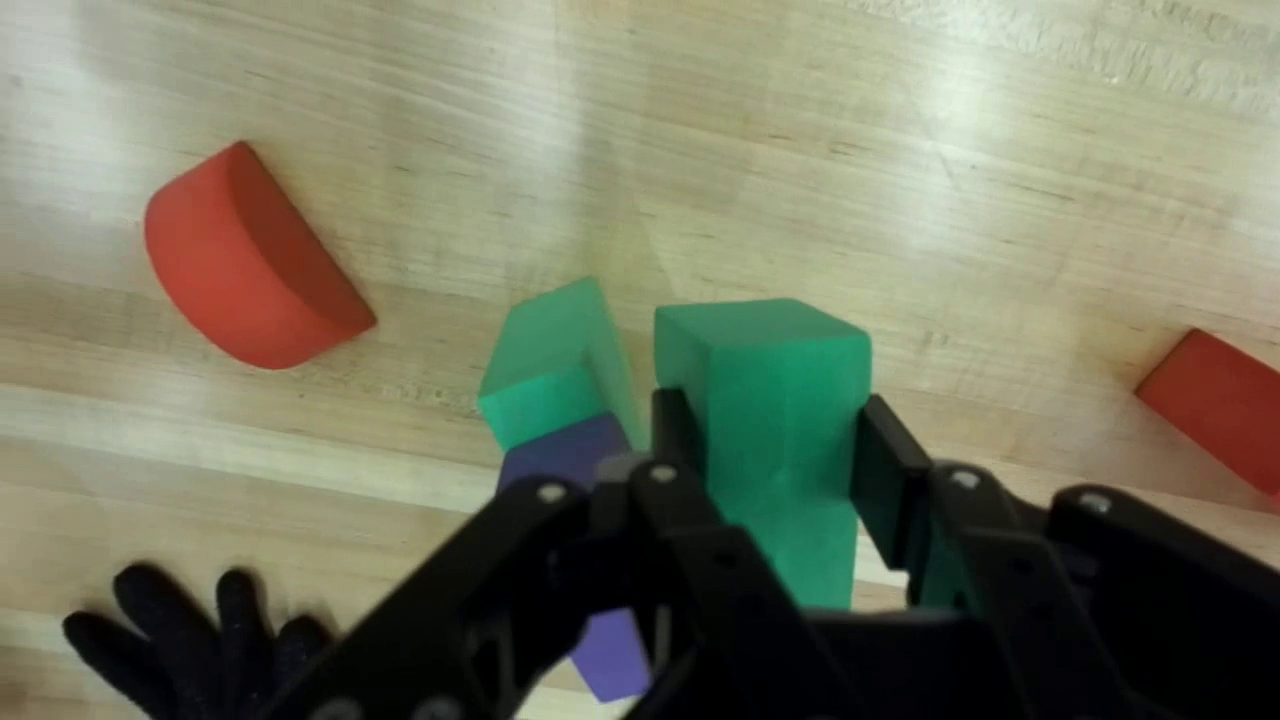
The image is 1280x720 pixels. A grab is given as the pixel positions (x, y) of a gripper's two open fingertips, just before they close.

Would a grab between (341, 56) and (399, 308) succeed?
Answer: No

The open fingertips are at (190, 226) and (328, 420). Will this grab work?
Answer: No

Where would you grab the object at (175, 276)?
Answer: [[170, 156], [315, 367]]

